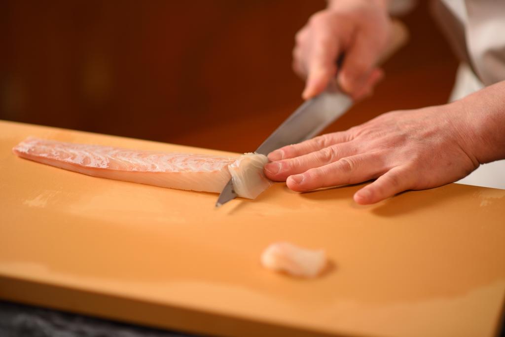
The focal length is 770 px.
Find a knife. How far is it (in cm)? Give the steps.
Position in the image: (314, 113)
Opposite edges: (215, 204), (406, 31)
Apparent size = √((406 − 215)² + (204 − 31)²) = 258 px
Actual size ≈ 21.8 cm
Distance = focal length × actual size / apparent size = 770 × 21.8 / 258 = 65.1 cm
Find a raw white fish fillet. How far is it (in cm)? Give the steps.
Position in the image: (152, 165)
Opposite edges: (13, 149), (271, 183)
Apparent size = √((271 − 13)² + (183 − 149)²) = 260 px
Actual size ≈ 18.6 cm
Distance = focal length × actual size / apparent size = 770 × 18.6 / 260 = 55.1 cm
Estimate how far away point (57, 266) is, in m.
0.461
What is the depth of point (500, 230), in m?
0.506
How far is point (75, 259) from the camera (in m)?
0.467
